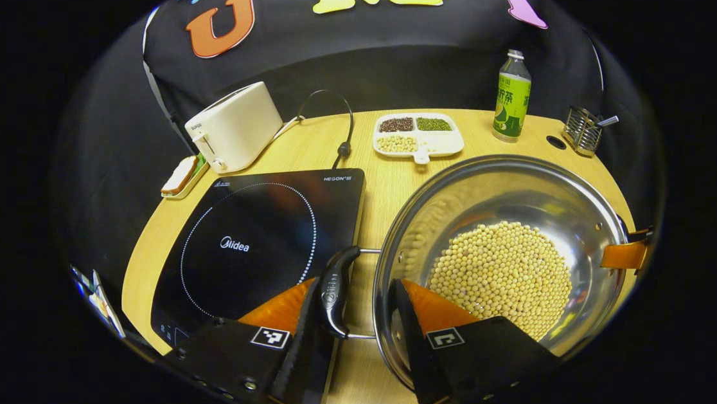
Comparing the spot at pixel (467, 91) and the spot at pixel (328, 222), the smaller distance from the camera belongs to the spot at pixel (328, 222).
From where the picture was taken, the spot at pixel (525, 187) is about 16.9cm away.
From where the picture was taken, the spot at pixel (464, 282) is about 17.0cm away.
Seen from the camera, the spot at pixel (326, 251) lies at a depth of 17.7cm.
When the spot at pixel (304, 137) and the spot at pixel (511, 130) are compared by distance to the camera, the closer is the spot at pixel (511, 130).
